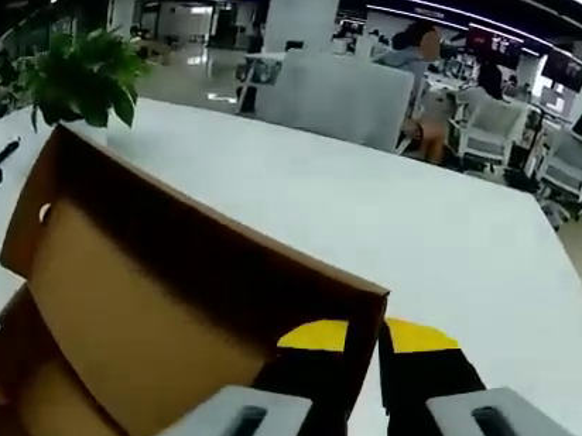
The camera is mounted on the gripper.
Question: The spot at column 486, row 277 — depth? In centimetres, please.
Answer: 41.8 centimetres.

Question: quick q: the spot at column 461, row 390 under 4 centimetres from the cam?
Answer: No.

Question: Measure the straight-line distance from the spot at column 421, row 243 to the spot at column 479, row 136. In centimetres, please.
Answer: 207.3 centimetres.

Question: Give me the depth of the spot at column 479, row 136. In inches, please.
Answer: 77.9 inches.

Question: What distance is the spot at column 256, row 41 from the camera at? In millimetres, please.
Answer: 4836 millimetres.

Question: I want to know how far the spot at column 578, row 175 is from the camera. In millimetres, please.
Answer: 1609 millimetres.

